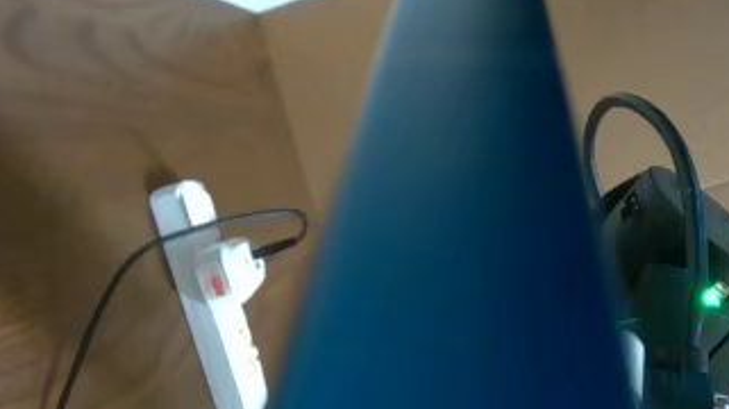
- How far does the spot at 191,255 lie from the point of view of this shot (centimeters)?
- 63.0 centimeters
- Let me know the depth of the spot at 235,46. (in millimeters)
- 944 millimeters
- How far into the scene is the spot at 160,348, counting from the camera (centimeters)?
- 59.4 centimeters
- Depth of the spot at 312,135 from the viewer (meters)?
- 1.070 meters
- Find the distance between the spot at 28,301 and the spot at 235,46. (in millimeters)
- 537 millimeters
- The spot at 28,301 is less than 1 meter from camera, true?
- Yes
